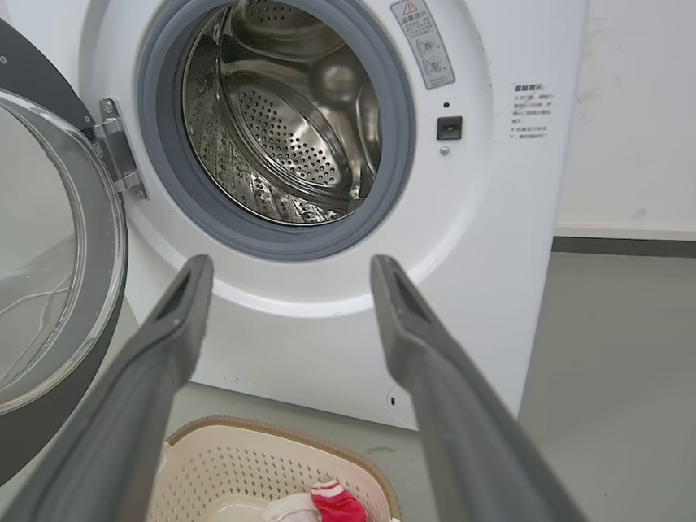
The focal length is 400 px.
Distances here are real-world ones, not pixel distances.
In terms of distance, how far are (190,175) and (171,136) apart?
0.060 metres

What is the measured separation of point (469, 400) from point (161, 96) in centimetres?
51.1

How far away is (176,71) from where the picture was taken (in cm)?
46.2

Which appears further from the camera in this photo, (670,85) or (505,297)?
(670,85)

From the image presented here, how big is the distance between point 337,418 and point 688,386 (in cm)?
56.1

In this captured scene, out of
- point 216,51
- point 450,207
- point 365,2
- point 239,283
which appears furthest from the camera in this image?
point 216,51

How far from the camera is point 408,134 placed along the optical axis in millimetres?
408

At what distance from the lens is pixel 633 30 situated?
0.790 metres

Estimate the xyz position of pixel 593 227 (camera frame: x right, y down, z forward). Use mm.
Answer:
(556, -80, 1008)

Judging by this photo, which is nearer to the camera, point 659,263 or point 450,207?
point 450,207

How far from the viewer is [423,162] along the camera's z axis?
42.3 centimetres

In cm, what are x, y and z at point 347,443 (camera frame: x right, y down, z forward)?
(-0.3, 28.7, 65.2)

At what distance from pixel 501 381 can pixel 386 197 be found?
27.4cm

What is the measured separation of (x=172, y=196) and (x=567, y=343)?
0.743m

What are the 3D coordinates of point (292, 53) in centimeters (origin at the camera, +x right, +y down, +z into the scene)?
(-10.6, -39.5, 73.7)

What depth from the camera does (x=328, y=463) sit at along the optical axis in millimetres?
497

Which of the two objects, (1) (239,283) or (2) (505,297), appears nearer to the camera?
(2) (505,297)

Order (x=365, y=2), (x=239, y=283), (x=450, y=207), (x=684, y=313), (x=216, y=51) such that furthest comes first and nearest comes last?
(x=684, y=313) > (x=216, y=51) > (x=239, y=283) > (x=450, y=207) > (x=365, y=2)

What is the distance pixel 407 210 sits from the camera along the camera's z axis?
457 millimetres

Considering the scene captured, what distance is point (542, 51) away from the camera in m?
0.333

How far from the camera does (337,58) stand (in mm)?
734

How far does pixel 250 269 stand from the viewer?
0.556m

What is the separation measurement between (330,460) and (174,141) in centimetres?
45.5
